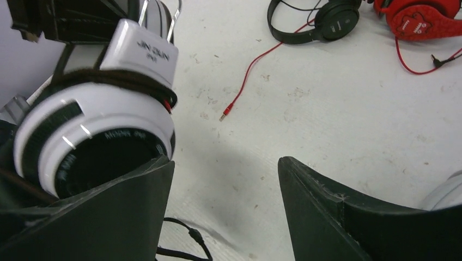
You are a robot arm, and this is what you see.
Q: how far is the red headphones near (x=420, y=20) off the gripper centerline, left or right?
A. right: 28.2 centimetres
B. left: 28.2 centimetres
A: A. right: 28.2 centimetres
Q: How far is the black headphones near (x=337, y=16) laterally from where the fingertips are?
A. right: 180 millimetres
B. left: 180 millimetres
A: A. right: 180 millimetres
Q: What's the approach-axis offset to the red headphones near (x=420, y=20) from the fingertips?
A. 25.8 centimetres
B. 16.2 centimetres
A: A. 25.8 centimetres
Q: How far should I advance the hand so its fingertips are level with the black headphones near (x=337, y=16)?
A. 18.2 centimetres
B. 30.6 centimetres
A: B. 30.6 centimetres
